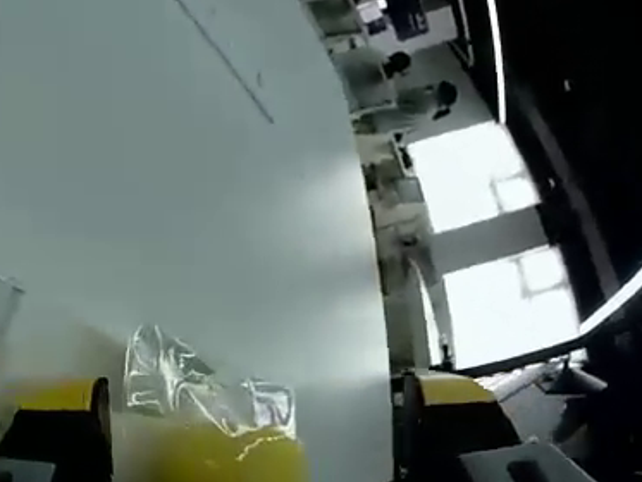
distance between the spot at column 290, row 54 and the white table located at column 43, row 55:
17.8 inches
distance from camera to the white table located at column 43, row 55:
4.2 inches
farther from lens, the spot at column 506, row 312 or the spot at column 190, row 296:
The spot at column 506, row 312
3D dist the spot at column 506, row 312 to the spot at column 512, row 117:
114.4 inches
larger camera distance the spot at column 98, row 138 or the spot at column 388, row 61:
The spot at column 388, row 61
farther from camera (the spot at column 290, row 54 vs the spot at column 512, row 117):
The spot at column 512, row 117
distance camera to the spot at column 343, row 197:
22.7 inches
